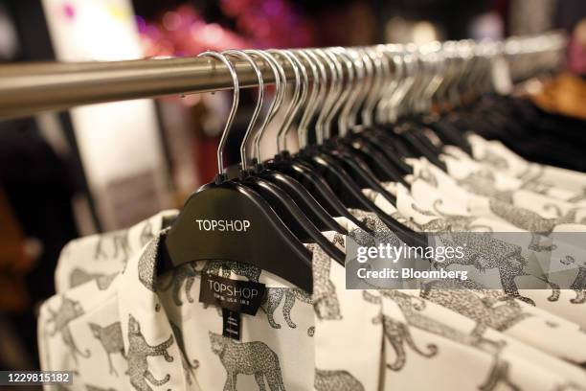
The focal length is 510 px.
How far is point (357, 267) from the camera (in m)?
0.389
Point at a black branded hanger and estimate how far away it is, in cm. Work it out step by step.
Pixel: (236, 207)
Edges: (201, 54), (308, 291)
Span in pixels = √((308 − 201)² + (291 − 54)²) = 260 px
Physical span ≈ 21.5 cm
Depth = focal length × physical span ÷ span in pixels = 510 × 21.5 ÷ 260 = 42.2 cm
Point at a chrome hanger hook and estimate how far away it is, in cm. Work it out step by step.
Pixel: (232, 109)
Edges: (223, 172), (225, 56)
Span in pixels = √((225 − 223)² + (172 − 56)²) = 116 px
Physical span ≈ 9.8 cm
Depth = focal length × physical span ÷ span in pixels = 510 × 9.8 ÷ 116 = 43.1 cm
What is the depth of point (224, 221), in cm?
42.4
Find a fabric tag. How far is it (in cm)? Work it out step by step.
Pixel: (232, 293)
Edges: (201, 287), (261, 300)
Span in pixels = √((261 − 201)² + (300 − 287)²) = 61 px
Physical span ≈ 5.4 cm
Depth = focal length × physical span ÷ span in pixels = 510 × 5.4 ÷ 61 = 45.1 cm
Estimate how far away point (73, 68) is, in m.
0.326
